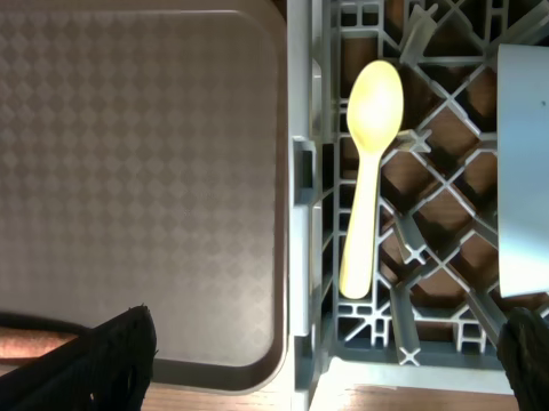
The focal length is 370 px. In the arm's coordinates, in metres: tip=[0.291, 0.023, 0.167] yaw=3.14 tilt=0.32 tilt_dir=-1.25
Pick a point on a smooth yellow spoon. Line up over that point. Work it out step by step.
Smooth yellow spoon: at (376, 95)
Spot straight below the gripper: (349, 229)
Offset right in the picture ≈ 0.015 m
Offset up in the picture ≈ 0.082 m
Picture right, in the arm's axes = (cos(yaw), sin(yaw)) = (cos(3.14), sin(3.14)) = (-1.000, 0.002)
Picture up, in the arm's axes = (-sin(yaw), cos(yaw)) = (-0.002, -1.000)
Move = offset right · picture right + offset up · picture up = 0.015 · (-1.000, 0.002) + 0.082 · (-0.002, -1.000) = (-0.015, -0.082) m
Target = tip + move = (0.291, 0.023) + (-0.015, -0.082) = (0.276, -0.059) m
Length of the move = √((-0.015)² + (-0.082)²) = 0.083 m
Lined up before the move (within 0.02 m)? 0.083 ≥ 0.02, so no
